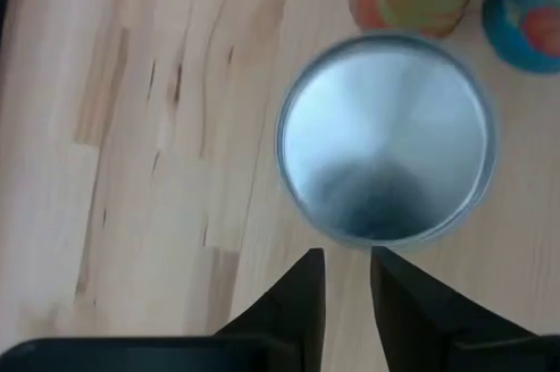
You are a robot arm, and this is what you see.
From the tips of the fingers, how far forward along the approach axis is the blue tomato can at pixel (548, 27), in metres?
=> 0.077 m
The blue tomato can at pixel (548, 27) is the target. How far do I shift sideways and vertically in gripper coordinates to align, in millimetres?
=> 91 mm to the right and 72 mm up
